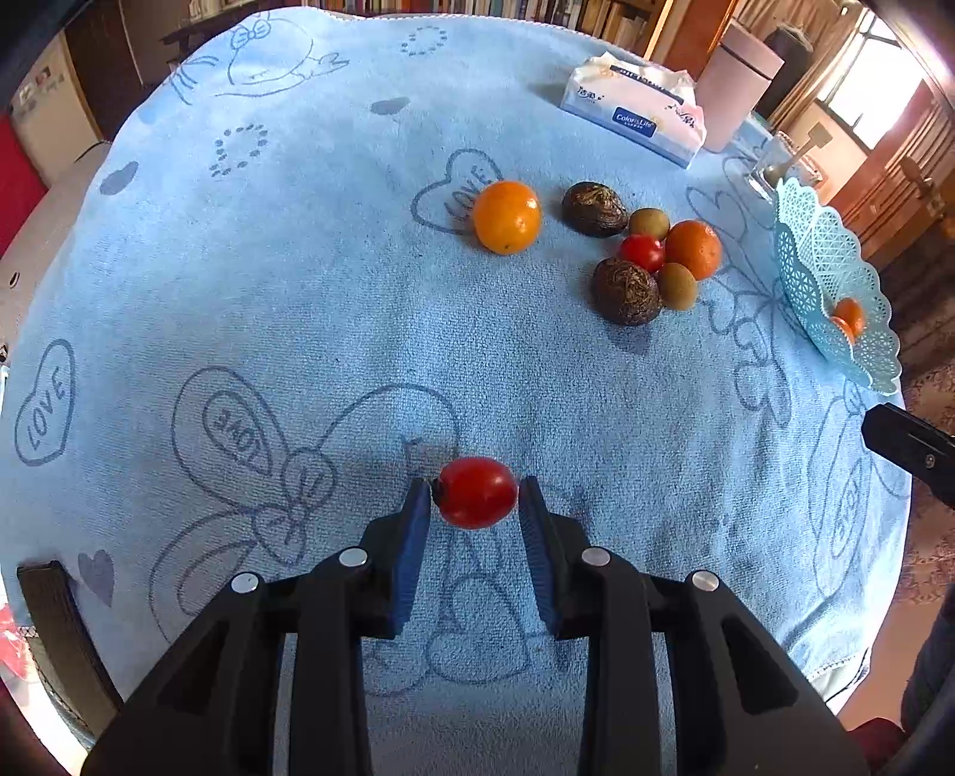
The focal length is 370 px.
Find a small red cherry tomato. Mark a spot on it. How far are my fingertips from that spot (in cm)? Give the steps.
Where the fingertips would meet: pixel (473, 489), depth ≈ 13.1 cm
Small red cherry tomato: pixel (475, 493), depth ≈ 12.0 cm
Forward = object depth − fingertip depth = 12.0 − 13.1 = -1.1 cm
Right of the fingertips ≈ 0.1 cm
Down from the fingertips ≈ -0.2 cm
Total distance = √(forward² + right² + down²) = √((-1.1)² + 0.1² + (-0.2)²) = 1.1 cm
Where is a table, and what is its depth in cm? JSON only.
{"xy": [299, 299], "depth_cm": 16.8}
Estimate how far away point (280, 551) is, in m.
0.130
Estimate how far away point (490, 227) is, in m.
0.171
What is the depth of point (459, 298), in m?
0.178
